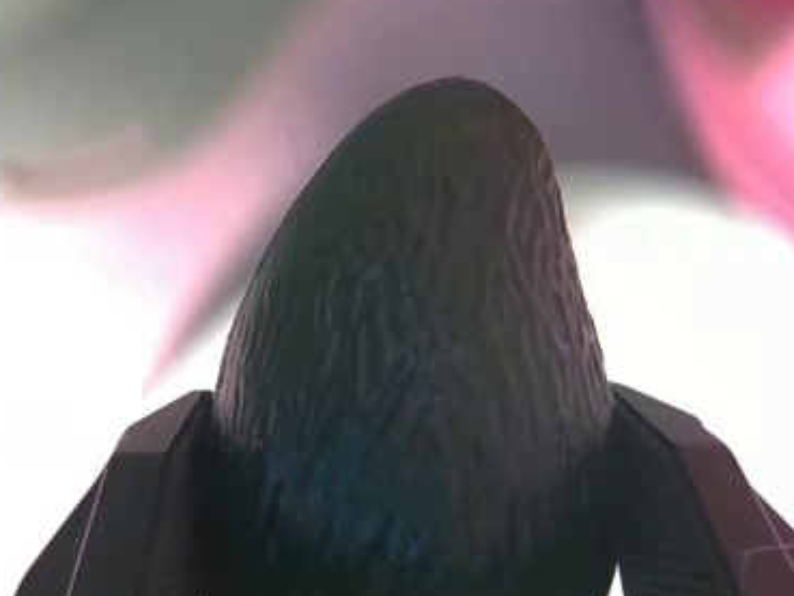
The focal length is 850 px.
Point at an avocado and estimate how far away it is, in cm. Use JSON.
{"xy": [407, 554], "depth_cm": 9.0}
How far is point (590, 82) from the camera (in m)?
0.181
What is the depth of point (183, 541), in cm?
10.1
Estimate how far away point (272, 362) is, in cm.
9.7
